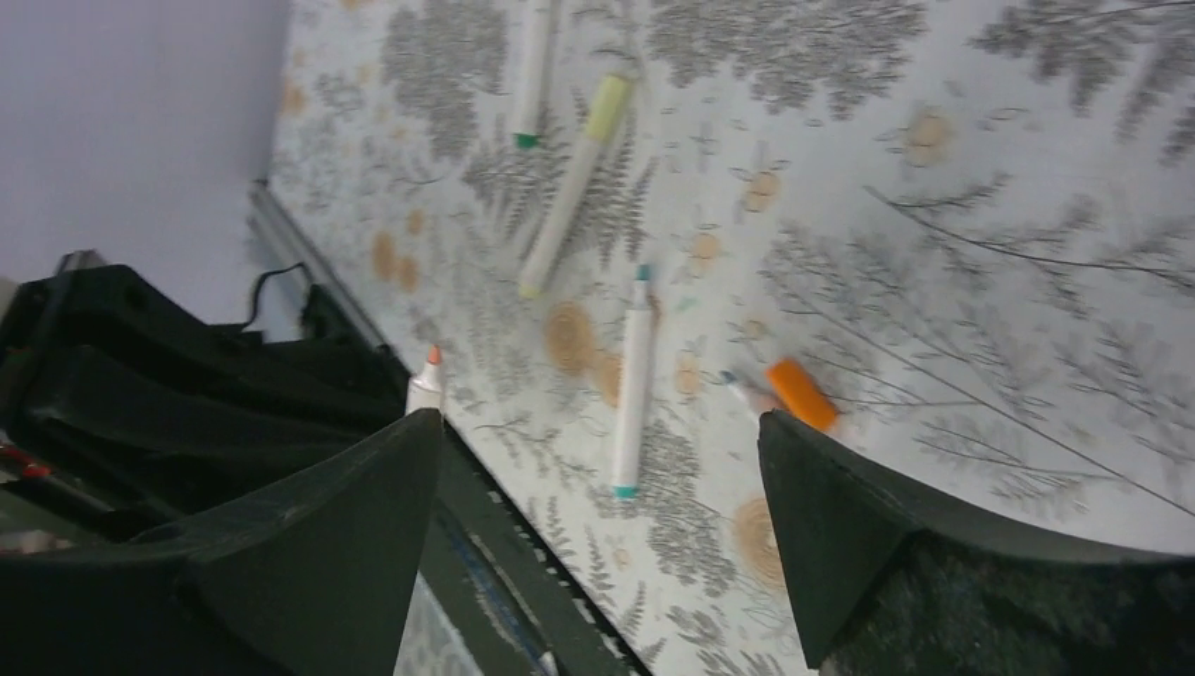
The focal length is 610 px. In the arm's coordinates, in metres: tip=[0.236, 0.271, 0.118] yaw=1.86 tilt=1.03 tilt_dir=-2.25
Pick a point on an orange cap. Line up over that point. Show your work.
Orange cap: pixel (794, 386)
Going straight down, the gripper lands at: (812, 369)
Gap right in the picture ≈ -0.004 m
Gap up in the picture ≈ -0.006 m
Picture right, in the arm's axes = (cos(yaw), sin(yaw)) = (cos(1.86), sin(1.86)) = (-0.285, 0.958)
Picture up, in the arm's axes = (-sin(yaw), cos(yaw)) = (-0.958, -0.285)
Move = gap right × picture right + gap up × picture up = -0.004 × (-0.285, 0.958) + (-0.006) × (-0.958, -0.285) = (0.007, -0.002) m
Goal = tip + move = (0.236, 0.271) + (0.007, -0.002) = (0.243, 0.269) m
Length of the move = √(0.007² + (-0.002)²) = 0.007 m
Lined up before the move (within 0.02 m)? 0.007 < 0.02, so yes
